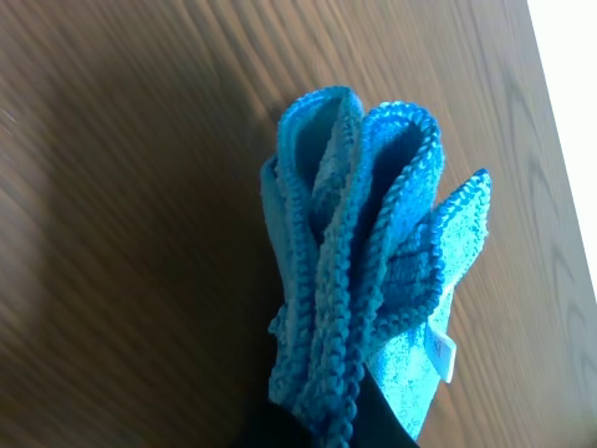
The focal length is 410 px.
[INFO] measured depth of the surface at (52,373) (centimetres): 10.9
[INFO] greater camera distance (the surface at (561,200), the surface at (203,341)): surface at (561,200)
[INFO] the surface at (570,162) vs the surface at (78,112) nearer camera: surface at (78,112)
[INFO] the surface at (297,87) distance to camera (centimetres): 17.0
[INFO] depth to the surface at (367,428) (centimetres): 5.8
[INFO] 3D dist the surface at (52,373) to the surface at (561,200) (centimetres): 49.8
[INFO] true distance the surface at (78,112) to the surface at (367,428) (centimetres): 10.9
